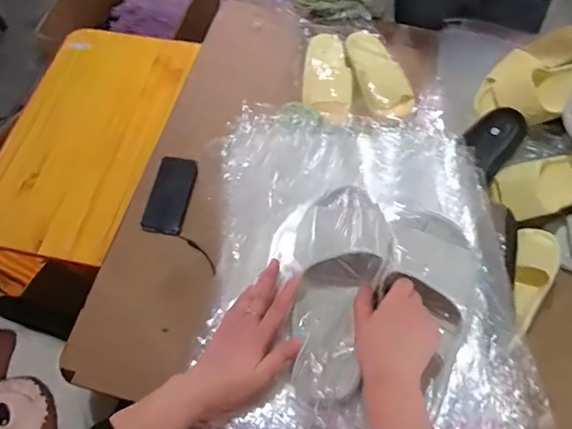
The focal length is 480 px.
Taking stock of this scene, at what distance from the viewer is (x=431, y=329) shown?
51.1cm

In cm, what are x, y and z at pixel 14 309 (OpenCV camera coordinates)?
(-61.9, 21.6, 109.0)

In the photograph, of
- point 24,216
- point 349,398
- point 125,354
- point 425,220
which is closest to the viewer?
point 349,398

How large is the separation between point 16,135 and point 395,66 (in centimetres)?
87.5

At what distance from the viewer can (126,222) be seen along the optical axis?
93.3cm

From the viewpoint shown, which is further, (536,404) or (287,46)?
(287,46)

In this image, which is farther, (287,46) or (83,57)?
(287,46)

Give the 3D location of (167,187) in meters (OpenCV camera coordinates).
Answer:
(-0.236, -0.053, 0.951)

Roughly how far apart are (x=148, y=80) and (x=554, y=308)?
99.0cm

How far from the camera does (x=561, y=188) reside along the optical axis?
2.863ft

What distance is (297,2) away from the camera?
1211 mm

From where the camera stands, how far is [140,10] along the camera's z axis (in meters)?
1.692

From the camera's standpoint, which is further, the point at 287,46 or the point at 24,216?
the point at 287,46

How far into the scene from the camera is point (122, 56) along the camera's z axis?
3.806ft

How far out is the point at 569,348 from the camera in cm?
83.6

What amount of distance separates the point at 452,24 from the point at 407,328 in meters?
0.955

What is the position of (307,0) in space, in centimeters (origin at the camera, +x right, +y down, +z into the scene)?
(5.5, -54.2, 121.2)

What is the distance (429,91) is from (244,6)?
0.496m

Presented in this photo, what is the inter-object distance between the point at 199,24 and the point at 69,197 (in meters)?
0.795

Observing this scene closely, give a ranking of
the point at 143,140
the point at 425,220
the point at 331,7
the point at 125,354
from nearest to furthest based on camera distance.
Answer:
1. the point at 425,220
2. the point at 125,354
3. the point at 143,140
4. the point at 331,7

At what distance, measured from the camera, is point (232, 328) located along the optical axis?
0.558 metres

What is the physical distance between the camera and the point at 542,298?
84.1 cm

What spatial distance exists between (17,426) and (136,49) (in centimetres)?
85.4
